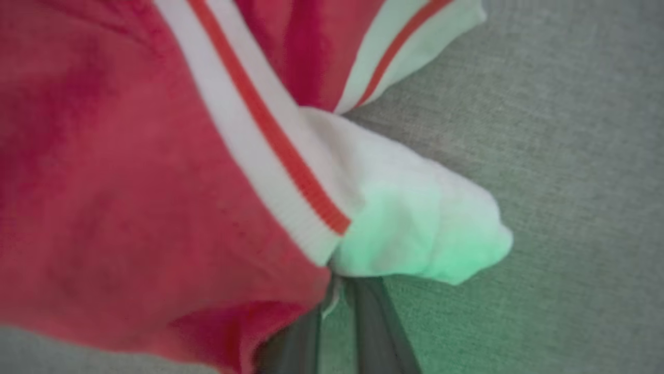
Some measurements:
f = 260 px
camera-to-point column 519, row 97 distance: 83 millimeters.
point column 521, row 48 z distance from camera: 81 millimeters.
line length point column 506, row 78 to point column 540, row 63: 12 millimeters.
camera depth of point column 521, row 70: 82 millimeters.
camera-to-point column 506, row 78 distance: 83 millimeters.
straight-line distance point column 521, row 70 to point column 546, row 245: 61 millimeters.
